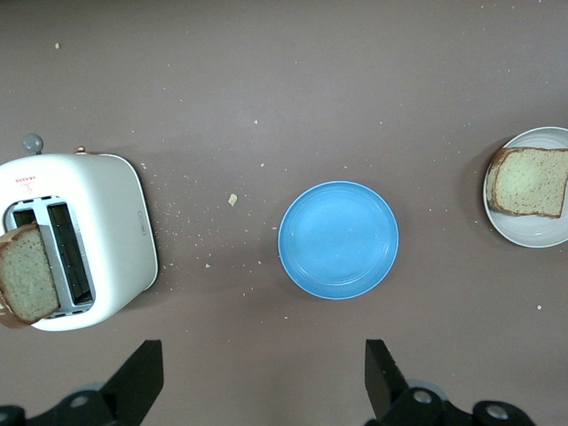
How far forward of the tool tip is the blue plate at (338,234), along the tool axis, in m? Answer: 0.42m.
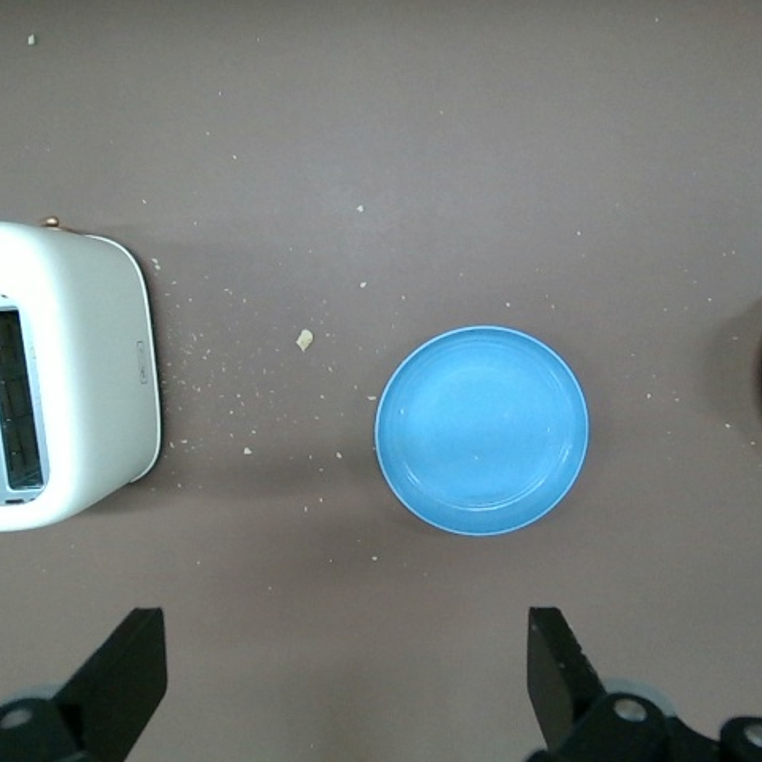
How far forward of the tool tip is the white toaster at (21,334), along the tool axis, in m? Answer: 0.28m.
